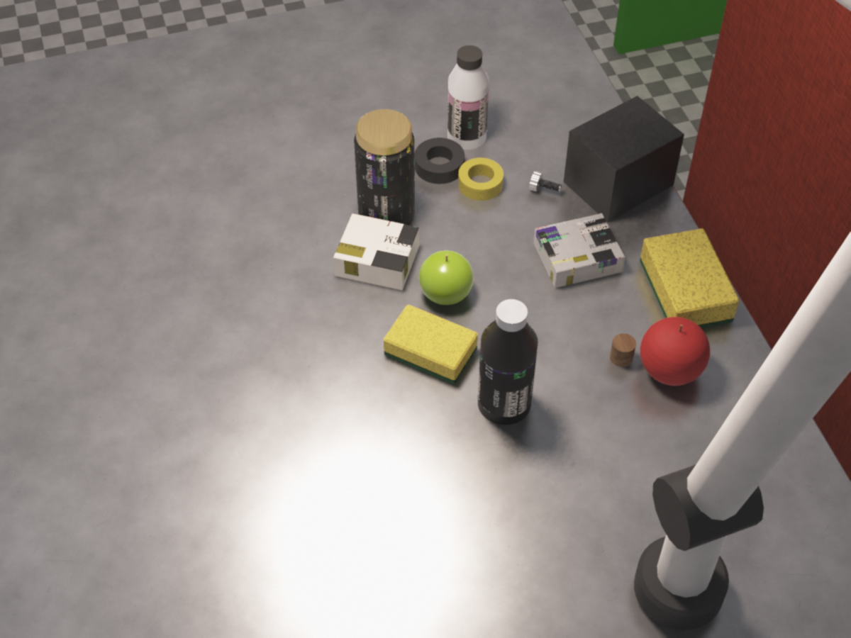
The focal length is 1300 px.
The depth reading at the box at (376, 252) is 1.47 m.
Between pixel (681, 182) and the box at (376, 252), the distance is 1.59 m.
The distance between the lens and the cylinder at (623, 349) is 1.39 m.
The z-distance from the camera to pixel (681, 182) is 2.91 m.
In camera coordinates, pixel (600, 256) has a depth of 1.47 m.
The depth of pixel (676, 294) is 1.42 m.
